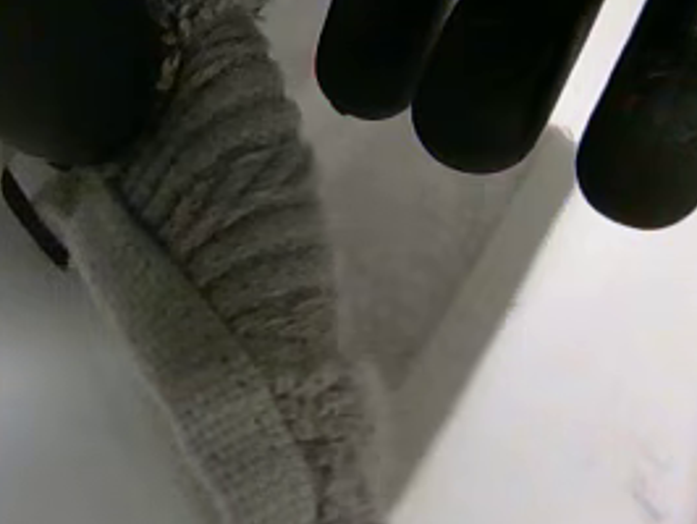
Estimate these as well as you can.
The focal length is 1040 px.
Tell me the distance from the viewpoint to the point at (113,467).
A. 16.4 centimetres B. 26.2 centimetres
B.
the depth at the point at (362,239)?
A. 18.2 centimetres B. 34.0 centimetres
B.
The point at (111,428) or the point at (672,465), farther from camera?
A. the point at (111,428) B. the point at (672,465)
B.
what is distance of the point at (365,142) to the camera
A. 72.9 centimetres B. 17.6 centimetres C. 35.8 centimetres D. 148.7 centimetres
C.
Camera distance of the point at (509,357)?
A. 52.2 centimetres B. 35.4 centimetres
B.
